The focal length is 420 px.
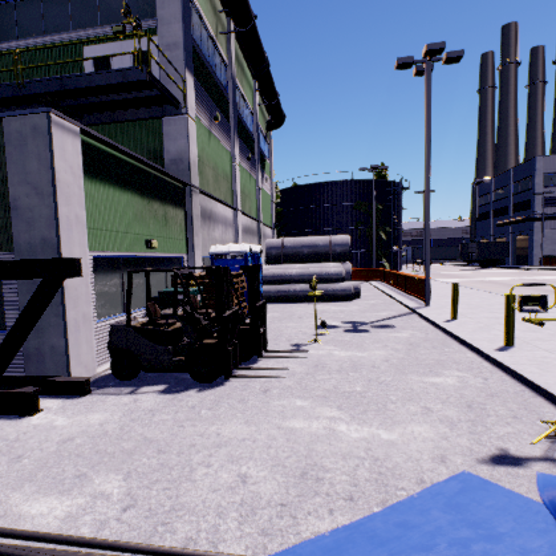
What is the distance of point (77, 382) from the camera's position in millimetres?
7253

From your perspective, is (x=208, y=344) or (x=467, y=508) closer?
(x=467, y=508)

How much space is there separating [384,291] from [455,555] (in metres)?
23.8

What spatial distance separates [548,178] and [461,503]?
70529mm

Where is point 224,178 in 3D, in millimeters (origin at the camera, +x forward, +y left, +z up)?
(21524, 2755, 4954)

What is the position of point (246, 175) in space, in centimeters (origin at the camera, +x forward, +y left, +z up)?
(2729, 214, 642)

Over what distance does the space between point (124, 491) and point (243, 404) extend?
2.82 metres

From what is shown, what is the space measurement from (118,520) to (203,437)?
188 cm

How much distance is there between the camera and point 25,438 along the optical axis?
5.44m

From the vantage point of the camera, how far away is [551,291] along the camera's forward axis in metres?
26.0

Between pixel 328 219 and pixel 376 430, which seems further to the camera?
pixel 328 219

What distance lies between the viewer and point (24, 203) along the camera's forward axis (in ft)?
24.8

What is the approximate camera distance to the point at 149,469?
460 cm

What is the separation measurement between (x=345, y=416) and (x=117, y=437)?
3.23 metres

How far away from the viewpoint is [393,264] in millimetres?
59910

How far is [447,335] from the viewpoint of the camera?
40.6 feet

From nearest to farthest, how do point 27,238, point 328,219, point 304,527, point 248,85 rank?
point 304,527 → point 27,238 → point 248,85 → point 328,219

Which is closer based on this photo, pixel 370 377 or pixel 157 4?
pixel 370 377

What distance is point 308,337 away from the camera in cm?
1245

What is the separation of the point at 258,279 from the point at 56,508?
22.7 feet

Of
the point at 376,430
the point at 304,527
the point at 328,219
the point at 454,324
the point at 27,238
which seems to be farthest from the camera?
the point at 328,219

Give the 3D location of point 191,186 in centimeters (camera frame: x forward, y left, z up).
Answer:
(1543, 319, 329)

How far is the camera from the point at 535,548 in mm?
3265
